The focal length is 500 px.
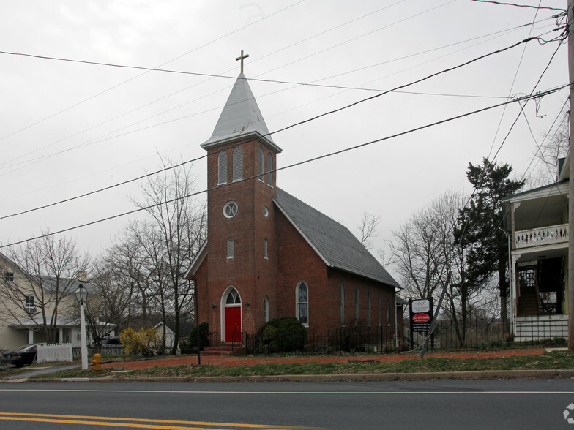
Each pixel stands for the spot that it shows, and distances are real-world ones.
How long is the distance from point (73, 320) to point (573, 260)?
3723 cm

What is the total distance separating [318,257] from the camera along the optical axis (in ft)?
82.5

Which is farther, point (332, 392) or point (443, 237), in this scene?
point (443, 237)

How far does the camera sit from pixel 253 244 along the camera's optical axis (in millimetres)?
24084

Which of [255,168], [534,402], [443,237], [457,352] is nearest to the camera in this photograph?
[534,402]

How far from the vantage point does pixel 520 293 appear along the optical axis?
26642 millimetres

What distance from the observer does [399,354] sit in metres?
17.7

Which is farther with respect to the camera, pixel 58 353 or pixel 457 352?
pixel 58 353

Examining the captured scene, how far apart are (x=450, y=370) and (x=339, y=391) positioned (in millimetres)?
3131

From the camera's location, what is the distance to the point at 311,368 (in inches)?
530

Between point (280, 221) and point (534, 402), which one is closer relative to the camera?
point (534, 402)

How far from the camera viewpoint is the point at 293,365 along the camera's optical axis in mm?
14484

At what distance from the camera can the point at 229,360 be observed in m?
19.7

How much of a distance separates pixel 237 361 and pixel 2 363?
1503 centimetres

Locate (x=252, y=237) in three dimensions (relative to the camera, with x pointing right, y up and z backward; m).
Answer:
(-1.70, -1.09, -24.19)

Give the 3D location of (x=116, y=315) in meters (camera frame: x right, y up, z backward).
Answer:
(-11.82, -6.96, -34.29)

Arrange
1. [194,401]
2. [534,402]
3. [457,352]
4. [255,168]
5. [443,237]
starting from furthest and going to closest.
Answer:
1. [443,237]
2. [255,168]
3. [457,352]
4. [194,401]
5. [534,402]

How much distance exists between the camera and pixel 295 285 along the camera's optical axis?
25.5 m

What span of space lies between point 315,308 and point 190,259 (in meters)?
13.4

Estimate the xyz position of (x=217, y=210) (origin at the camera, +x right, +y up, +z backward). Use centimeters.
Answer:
(-357, 25, -2556)

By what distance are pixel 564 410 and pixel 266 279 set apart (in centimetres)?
1896

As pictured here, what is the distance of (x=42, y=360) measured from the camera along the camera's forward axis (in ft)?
87.0

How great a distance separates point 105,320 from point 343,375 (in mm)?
27404
